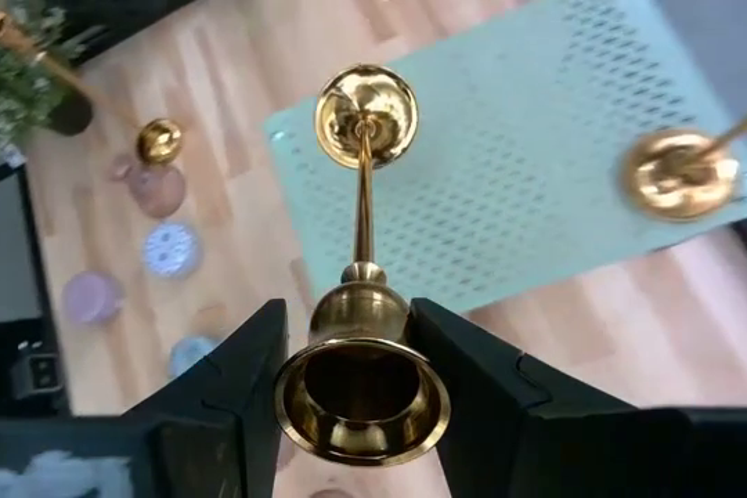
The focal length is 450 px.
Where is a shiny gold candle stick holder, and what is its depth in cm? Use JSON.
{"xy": [681, 165], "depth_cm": 30.1}
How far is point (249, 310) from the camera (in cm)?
52.0
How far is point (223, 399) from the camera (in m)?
0.062
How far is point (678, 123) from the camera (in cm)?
32.1
